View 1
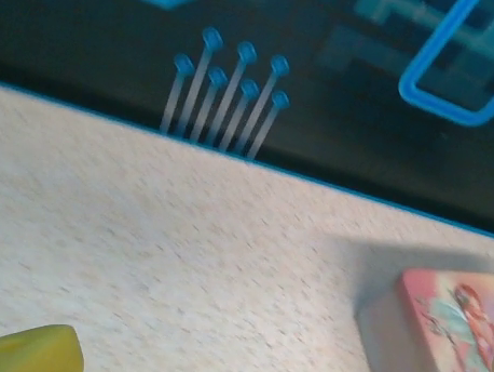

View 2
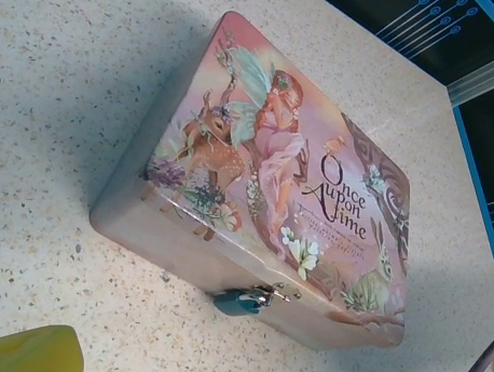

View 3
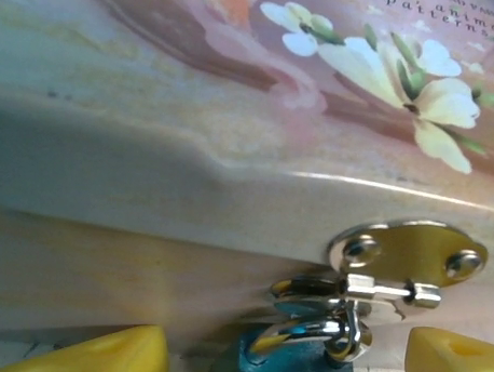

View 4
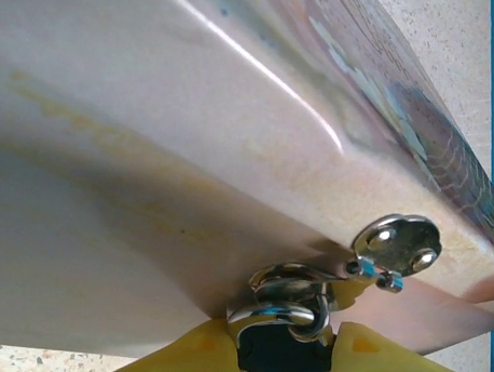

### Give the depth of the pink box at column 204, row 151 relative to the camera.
50 millimeters.

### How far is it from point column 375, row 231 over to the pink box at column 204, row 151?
27 millimeters.

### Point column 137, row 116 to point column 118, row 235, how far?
24 millimeters.

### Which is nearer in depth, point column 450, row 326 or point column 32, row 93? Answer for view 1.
Point column 450, row 326.

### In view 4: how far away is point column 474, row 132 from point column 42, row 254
567 millimeters.

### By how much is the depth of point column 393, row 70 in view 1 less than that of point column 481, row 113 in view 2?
403 millimeters.

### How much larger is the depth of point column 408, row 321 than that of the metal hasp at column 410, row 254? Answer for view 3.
28 millimeters.

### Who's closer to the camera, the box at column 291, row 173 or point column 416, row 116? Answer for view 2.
The box at column 291, row 173.

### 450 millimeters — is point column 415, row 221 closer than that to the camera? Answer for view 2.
No.

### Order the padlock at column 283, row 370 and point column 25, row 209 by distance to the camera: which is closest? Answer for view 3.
Point column 25, row 209.

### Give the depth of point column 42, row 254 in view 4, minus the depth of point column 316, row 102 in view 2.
-288 millimeters.

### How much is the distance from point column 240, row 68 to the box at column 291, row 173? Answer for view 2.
84 millimeters.

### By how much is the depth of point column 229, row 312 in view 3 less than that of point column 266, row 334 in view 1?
294 millimeters.

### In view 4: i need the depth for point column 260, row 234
63 millimeters.

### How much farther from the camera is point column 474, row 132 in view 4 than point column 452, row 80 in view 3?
453 millimeters.

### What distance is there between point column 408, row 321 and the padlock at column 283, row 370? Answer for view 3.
30 millimeters.

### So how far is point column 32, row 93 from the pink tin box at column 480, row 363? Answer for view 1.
514 millimeters.

